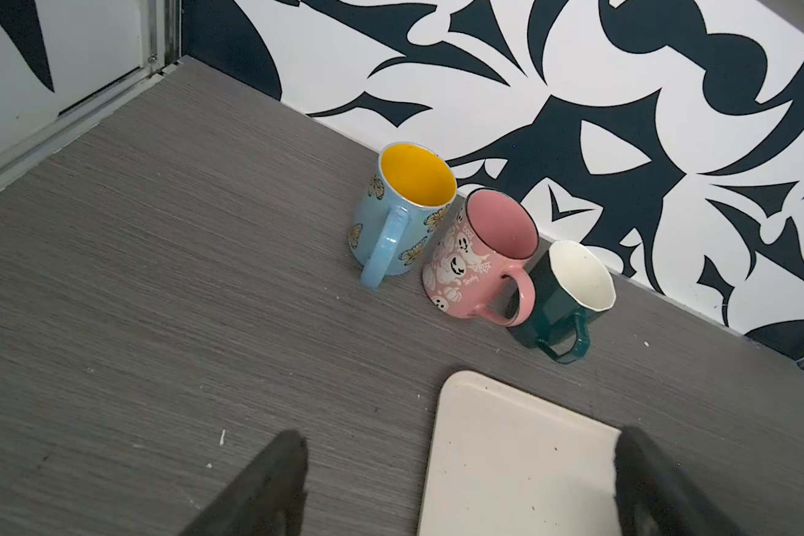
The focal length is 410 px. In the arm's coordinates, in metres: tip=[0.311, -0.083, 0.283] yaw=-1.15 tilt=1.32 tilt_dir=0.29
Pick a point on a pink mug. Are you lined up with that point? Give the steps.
Pink mug: at (504, 236)
Where the gripper would land if lowered vertically: below the image
Gap right in the image ~ 0.150 m
Gap up in the image ~ 0.286 m
Image right, in the arm's axes = (cos(yaw), sin(yaw)) = (cos(-1.15), sin(-1.15)) = (0.408, -0.913)
Image up, in the arm's axes = (-sin(yaw), cos(yaw)) = (0.913, 0.408)
Move = gap right * image right + gap up * image up = 0.150 * (0.408, -0.913) + 0.286 * (0.913, 0.408) = (0.322, -0.020) m
Goal = tip + move = (0.311, -0.083) + (0.322, -0.020) = (0.633, -0.103) m
Distance to move = sqrt(0.322**2 + (-0.020)**2) = 0.323 m
Lined up (within 0.02 m)? 0.323 >= 0.02, so no
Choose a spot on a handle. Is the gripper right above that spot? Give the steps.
Handle: at (398, 216)
Where the gripper would land if lowered vertically: below the image
Gap right in the image ~ 0.024 m
Gap up in the image ~ 0.244 m
Image right, in the arm's axes = (cos(yaw), sin(yaw)) = (cos(-1.15), sin(-1.15)) = (0.408, -0.913)
Image up, in the arm's axes = (-sin(yaw), cos(yaw)) = (0.913, 0.408)
Move = gap right * image right + gap up * image up = 0.024 * (0.408, -0.913) + 0.244 * (0.913, 0.408) = (0.233, 0.078) m
Goal = tip + move = (0.311, -0.083) + (0.233, 0.078) = (0.544, -0.005) m
Distance to move = sqrt(0.233**2 + 0.078**2) = 0.246 m
Lined up (within 0.02 m)? 0.246 >= 0.02, so no
